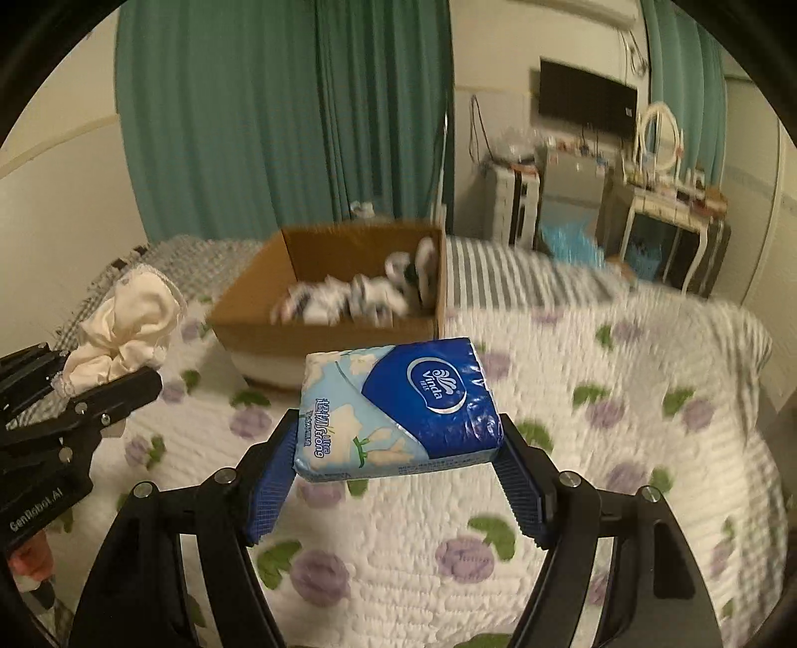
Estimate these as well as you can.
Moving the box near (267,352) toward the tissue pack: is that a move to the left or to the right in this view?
right
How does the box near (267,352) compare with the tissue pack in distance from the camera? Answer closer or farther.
farther
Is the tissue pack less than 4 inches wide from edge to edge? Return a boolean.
true
